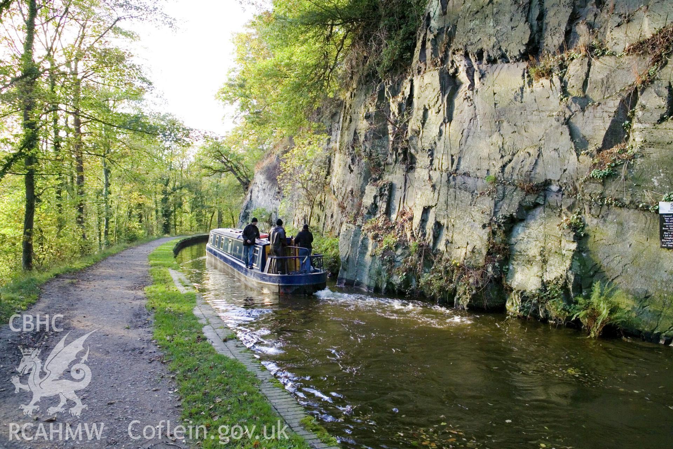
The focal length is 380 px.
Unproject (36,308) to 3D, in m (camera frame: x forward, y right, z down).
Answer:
(7.96, -6.27, 1.75)

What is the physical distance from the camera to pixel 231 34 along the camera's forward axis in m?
31.0

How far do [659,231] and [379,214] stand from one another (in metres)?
8.27

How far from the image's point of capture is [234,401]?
182 inches

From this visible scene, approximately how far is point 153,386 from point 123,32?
16873 mm

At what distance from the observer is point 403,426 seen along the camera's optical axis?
4.81 m

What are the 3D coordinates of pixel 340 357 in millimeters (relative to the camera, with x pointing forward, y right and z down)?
(7070, 68, 2471)

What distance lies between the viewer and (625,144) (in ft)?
27.2

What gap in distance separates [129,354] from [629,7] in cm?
1235

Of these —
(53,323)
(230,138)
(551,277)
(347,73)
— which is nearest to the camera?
(53,323)

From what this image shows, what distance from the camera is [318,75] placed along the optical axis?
724 inches

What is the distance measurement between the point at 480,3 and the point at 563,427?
38.2 ft

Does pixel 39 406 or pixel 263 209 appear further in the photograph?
pixel 263 209

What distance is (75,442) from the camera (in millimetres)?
3760

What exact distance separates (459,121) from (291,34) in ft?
28.5

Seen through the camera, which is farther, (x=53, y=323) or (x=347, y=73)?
(x=347, y=73)

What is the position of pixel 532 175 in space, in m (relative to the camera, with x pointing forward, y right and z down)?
(9.77, 5.02, -1.25)

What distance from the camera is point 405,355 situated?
280 inches

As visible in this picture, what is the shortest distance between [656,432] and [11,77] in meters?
14.2

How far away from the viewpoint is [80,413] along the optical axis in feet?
14.0

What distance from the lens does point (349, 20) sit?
1633cm

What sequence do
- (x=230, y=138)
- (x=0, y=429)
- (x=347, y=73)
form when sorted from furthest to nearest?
(x=230, y=138)
(x=347, y=73)
(x=0, y=429)

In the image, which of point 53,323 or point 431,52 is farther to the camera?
point 431,52
